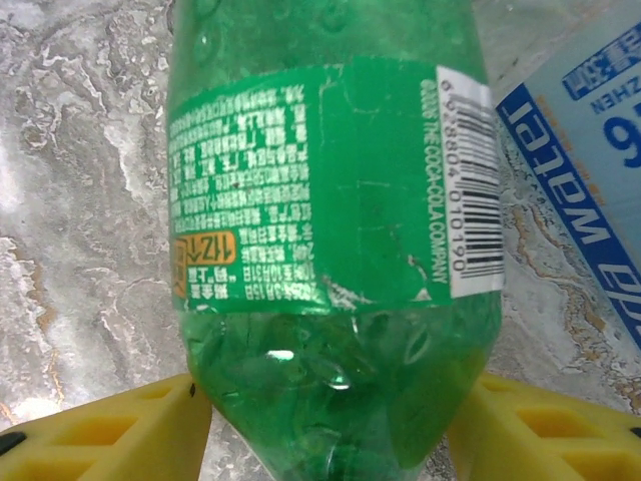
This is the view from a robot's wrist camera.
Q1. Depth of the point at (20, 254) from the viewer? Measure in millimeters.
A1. About 112 mm.

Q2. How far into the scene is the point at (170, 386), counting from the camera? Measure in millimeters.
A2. About 82 mm.

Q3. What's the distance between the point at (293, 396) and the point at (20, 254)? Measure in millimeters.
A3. About 100 mm.

